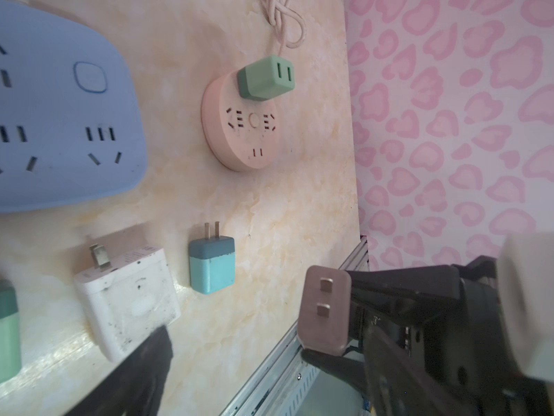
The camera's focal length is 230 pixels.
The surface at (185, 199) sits 22.3 cm from the camera.
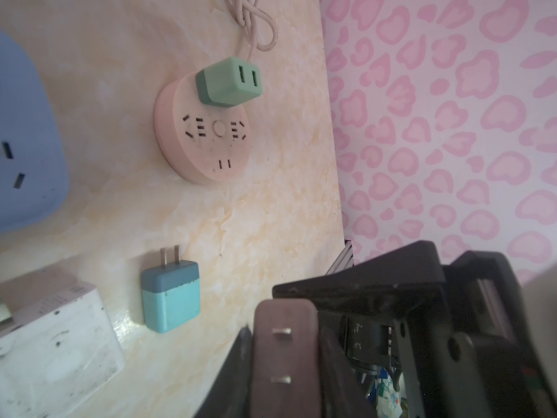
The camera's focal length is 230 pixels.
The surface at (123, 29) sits 19.3 cm from the camera.
